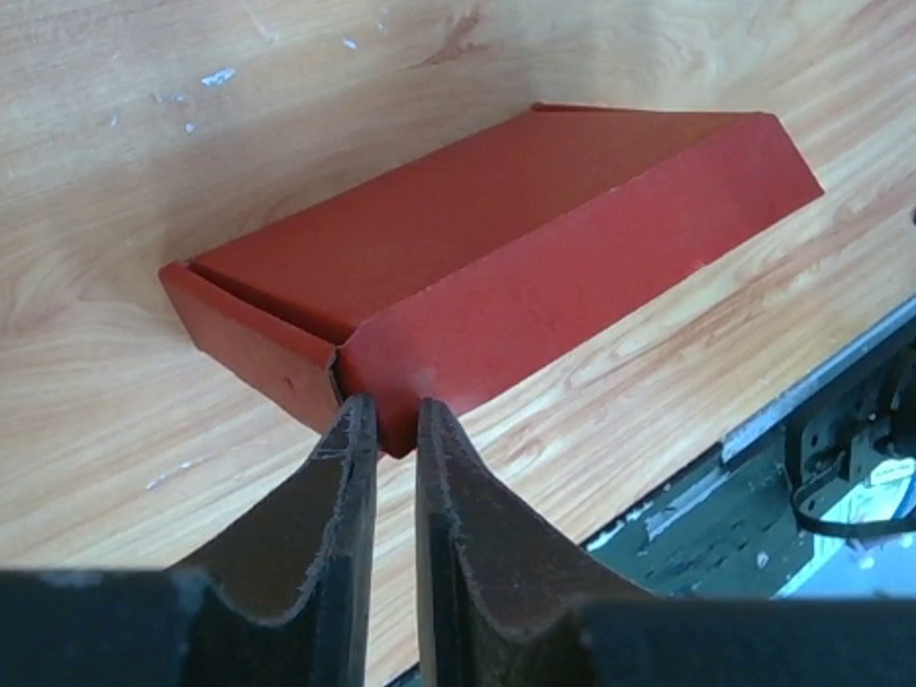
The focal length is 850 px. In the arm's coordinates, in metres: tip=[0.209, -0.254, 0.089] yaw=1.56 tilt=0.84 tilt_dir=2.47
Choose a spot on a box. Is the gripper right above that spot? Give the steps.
Box: at (436, 281)
Spot straight below the gripper: (206, 307)
Gap right in the picture ≈ 0.012 m
Gap up in the picture ≈ 0.021 m
Picture right, in the arm's axes = (cos(yaw), sin(yaw)) = (cos(1.56), sin(1.56)) = (0.011, 1.000)
Picture up, in the arm's axes = (-sin(yaw), cos(yaw)) = (-1.000, 0.011)
Move = gap right × picture right + gap up × picture up = 0.012 × (0.011, 1.000) + 0.021 × (-1.000, 0.011) = (-0.021, 0.012) m
Goal = tip + move = (0.209, -0.254) + (-0.021, 0.012) = (0.188, -0.242) m
Length of the move = √((-0.021)² + 0.012²) = 0.024 m
Lined up (within 0.02 m)? 0.024 ≥ 0.02, so no
